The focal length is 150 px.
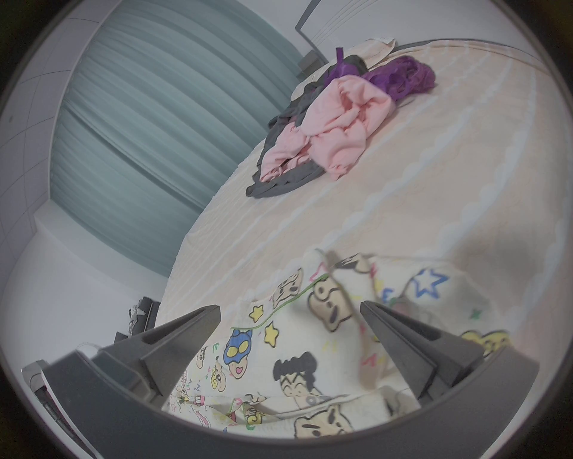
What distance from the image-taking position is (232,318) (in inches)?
8.41

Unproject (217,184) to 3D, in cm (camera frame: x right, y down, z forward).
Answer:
(-68.7, -45.5, 144.1)

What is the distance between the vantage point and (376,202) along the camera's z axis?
0.479 feet

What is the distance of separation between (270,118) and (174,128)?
888 millimetres

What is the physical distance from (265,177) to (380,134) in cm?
23.8

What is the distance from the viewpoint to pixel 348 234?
0.153m

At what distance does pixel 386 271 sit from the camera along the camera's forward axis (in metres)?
0.089

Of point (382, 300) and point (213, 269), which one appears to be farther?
point (213, 269)

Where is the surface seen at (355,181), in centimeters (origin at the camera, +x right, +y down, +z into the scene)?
(8.9, -6.1, 18.2)

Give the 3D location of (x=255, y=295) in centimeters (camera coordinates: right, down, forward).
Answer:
(-4.3, 9.3, 20.4)

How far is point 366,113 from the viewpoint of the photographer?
0.623ft

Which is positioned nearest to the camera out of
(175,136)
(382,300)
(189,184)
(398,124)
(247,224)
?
(382,300)

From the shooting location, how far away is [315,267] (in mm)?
129

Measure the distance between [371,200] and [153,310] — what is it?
2.715 meters

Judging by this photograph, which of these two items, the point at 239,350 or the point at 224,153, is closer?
the point at 239,350

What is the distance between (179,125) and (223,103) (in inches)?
17.26

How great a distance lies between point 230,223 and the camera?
1.488 ft

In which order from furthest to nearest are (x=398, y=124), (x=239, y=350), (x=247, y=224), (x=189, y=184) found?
(x=189, y=184)
(x=247, y=224)
(x=398, y=124)
(x=239, y=350)

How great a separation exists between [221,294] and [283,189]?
9.42 inches

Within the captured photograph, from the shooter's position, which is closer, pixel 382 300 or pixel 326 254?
pixel 382 300

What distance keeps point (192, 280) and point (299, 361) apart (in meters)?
0.502

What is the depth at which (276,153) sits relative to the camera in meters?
0.308

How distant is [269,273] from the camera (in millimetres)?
209
